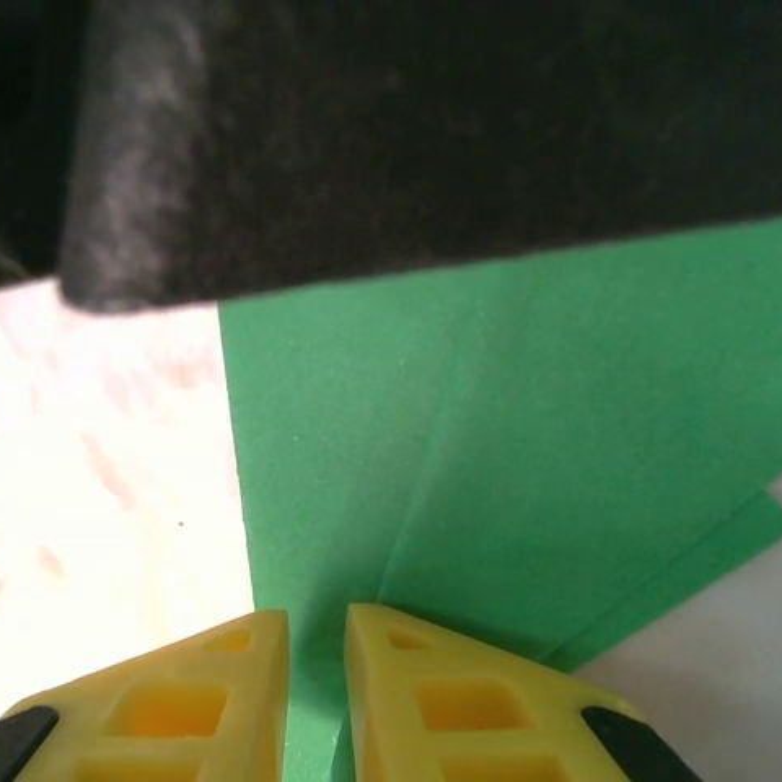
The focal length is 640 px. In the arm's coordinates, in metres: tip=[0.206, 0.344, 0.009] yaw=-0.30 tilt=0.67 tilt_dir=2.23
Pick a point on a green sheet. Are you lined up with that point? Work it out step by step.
Green sheet: pixel (483, 448)
Where the gripper would land, going straight down: (339, 628)
Gap right in the image ≈ 0.022 m
Gap up in the image ≈ 0.030 m
Image right, in the arm's axes = (cos(yaw), sin(yaw)) = (cos(-0.30), sin(-0.30)) = (0.955, -0.296)
Image up, in the arm's axes = (-sin(yaw), cos(yaw)) = (0.296, 0.955)
Move = gap right · image right + gap up · image up = 0.022 · (0.955, -0.296) + 0.030 · (0.296, 0.955) = (0.030, 0.022) m
Goal = tip + move = (0.206, 0.344) + (0.030, 0.022) = (0.236, 0.366) m
Length of the move = √(0.030² + 0.022²) = 0.037 m
Lined up (within 0.02 m)? 0.037 ≥ 0.02, so no
